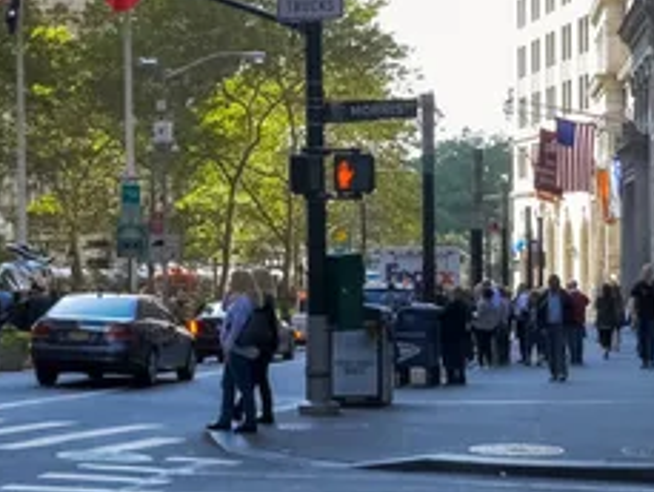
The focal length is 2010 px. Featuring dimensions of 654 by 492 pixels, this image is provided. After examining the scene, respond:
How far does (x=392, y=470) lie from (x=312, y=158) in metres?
6.54

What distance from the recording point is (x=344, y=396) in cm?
2456

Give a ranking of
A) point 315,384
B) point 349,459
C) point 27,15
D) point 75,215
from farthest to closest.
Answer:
point 75,215, point 27,15, point 315,384, point 349,459

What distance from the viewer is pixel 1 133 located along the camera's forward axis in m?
58.1

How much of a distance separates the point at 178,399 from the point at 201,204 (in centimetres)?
4730

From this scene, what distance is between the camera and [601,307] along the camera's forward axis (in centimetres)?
4219

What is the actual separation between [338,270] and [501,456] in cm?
632

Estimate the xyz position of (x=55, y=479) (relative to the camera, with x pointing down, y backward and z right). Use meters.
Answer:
(1.91, -16.47, -2.23)

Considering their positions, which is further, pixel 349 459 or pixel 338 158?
pixel 338 158

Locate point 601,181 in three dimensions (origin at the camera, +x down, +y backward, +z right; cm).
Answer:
(-248, -7833, 1062)

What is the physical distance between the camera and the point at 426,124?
117 feet

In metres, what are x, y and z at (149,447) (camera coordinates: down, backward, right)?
(1.96, -19.51, -1.72)

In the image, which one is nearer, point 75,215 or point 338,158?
point 338,158

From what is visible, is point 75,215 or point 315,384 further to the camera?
point 75,215

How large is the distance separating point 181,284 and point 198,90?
10.2 metres

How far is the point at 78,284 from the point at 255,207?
8.05 metres

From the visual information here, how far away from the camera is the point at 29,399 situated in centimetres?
2773

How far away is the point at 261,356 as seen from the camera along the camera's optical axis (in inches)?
804

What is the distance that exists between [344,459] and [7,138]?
140ft

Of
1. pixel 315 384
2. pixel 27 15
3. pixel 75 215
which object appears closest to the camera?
pixel 315 384

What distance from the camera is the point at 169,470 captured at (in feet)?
56.7

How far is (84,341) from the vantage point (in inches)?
1215

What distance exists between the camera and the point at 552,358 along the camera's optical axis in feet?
100
